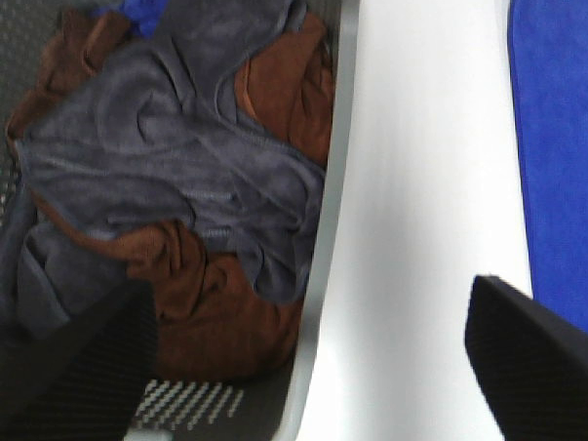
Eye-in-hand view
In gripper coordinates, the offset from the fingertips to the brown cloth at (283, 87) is 1.8 cm to the left, 0.8 cm up and 29.3 cm forward.
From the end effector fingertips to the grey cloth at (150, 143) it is 30.0 cm.
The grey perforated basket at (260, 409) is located 22.9 cm from the end effector's fingertips.
